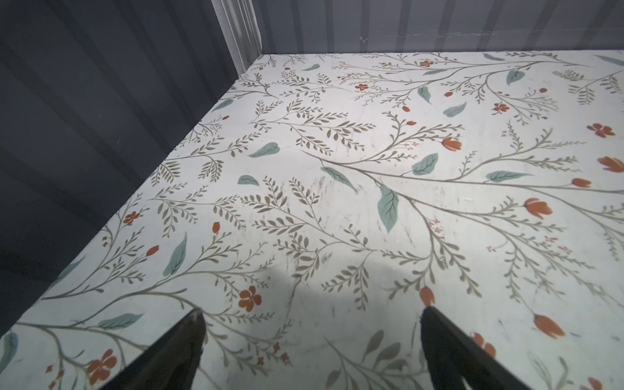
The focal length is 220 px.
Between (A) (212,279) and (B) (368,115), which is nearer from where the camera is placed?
(A) (212,279)

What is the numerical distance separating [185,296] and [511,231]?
0.719 feet

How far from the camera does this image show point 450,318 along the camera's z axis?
0.392ft

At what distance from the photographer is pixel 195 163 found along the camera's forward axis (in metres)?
0.23

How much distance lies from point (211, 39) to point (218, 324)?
14.94 inches

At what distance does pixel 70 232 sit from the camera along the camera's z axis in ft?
0.69

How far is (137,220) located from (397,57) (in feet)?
1.16

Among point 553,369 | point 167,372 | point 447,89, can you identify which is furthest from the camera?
point 447,89

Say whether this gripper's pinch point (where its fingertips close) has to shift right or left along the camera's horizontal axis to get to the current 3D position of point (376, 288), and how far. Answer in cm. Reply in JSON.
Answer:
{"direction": "right", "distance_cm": 4.0}

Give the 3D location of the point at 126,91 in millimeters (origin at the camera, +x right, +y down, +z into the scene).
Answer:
(-205, -107, 242)

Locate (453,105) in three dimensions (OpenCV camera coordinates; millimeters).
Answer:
(146, -87, 226)

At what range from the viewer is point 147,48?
25.5 centimetres

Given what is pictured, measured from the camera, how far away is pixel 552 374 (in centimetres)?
10.2

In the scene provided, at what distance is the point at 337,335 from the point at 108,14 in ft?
1.11

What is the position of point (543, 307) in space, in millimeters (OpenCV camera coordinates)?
(124, 56, 117)

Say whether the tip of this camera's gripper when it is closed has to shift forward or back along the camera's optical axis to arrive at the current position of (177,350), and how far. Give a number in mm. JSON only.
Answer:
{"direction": "back", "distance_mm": 19}

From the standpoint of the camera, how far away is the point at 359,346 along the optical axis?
11.7 cm

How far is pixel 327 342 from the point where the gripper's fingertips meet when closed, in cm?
3.8

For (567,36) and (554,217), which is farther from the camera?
(567,36)

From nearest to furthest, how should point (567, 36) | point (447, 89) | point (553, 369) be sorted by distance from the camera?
1. point (553, 369)
2. point (447, 89)
3. point (567, 36)

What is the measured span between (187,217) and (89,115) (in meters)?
0.15

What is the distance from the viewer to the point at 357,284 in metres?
0.14

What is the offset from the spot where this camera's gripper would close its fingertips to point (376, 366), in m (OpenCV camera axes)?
(0.033, 0.031, 0.018)

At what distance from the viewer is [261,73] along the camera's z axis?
32.7cm

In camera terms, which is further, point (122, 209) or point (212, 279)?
point (122, 209)

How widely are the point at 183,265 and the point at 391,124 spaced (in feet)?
0.71

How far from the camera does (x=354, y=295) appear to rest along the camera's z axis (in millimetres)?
133
